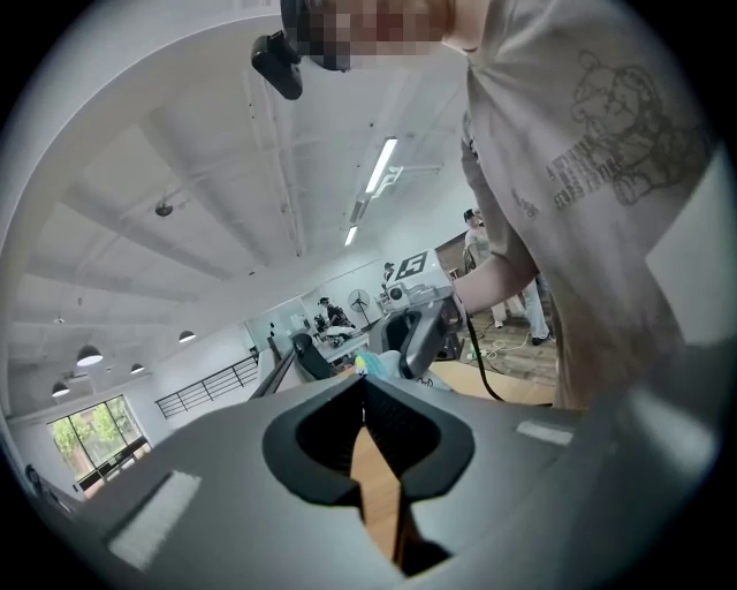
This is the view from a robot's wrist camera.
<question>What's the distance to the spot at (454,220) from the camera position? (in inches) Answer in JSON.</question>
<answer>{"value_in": 131.4}</answer>
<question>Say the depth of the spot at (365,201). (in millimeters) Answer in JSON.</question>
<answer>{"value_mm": 3297}</answer>
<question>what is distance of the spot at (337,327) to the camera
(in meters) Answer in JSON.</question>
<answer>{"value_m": 2.470}</answer>
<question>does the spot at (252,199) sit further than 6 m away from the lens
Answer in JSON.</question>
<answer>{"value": false}</answer>
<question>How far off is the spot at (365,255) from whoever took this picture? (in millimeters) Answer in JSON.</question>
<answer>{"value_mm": 6675}</answer>
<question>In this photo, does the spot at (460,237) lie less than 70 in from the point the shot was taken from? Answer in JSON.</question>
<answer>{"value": false}</answer>
